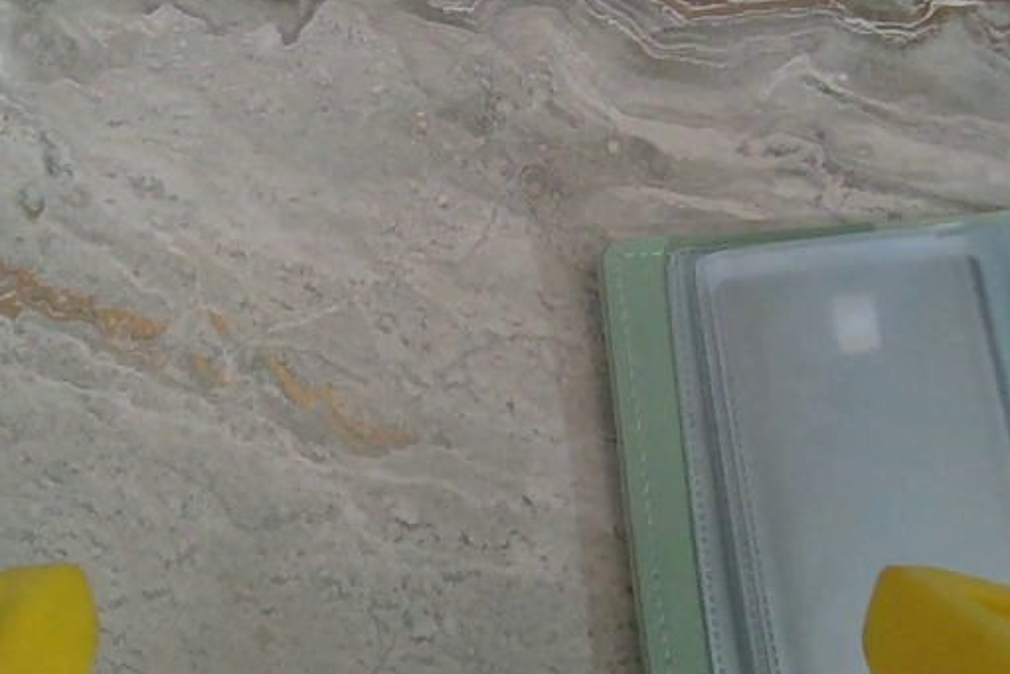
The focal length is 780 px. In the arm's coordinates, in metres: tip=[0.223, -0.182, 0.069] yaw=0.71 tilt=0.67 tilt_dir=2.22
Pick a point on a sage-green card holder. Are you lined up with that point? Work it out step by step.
Sage-green card holder: at (854, 497)
Going straight down, the gripper lands at: (465, 568)
Gap right in the picture ≈ 0.071 m
Gap up in the picture ≈ 0.013 m
Picture right, in the arm's axes = (cos(yaw), sin(yaw)) = (cos(0.71), sin(0.71)) = (0.758, 0.652)
Picture up, in the arm's axes = (-sin(yaw), cos(yaw)) = (-0.652, 0.758)
Move = gap right × picture right + gap up × picture up = 0.071 × (0.758, 0.652) + 0.013 × (-0.652, 0.758) = (0.045, 0.056) m
Goal = tip + move = (0.223, -0.182) + (0.045, 0.056) = (0.268, -0.126) m
Length of the move = √(0.045² + 0.056²) = 0.072 m
Lined up (within 0.02 m)? 0.072 ≥ 0.02, so no
